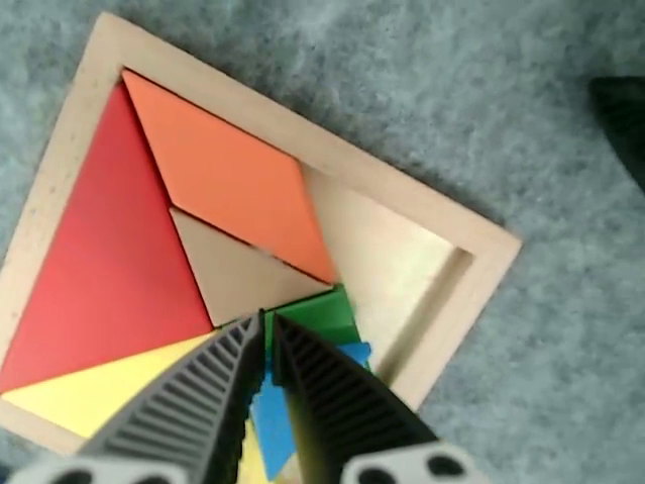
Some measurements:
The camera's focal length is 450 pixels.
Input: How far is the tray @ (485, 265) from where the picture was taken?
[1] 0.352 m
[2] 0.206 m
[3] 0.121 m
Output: 3
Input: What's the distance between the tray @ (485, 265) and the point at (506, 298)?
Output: 0.012 m
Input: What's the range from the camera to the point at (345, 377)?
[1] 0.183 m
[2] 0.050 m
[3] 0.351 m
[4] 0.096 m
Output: 4
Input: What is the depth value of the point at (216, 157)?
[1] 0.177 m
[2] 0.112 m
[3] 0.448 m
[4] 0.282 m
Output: 2
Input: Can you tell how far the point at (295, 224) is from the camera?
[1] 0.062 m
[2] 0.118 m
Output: 2
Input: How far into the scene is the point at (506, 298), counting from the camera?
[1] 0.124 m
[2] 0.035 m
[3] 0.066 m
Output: 1
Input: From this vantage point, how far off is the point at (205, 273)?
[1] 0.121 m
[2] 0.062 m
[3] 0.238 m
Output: 1
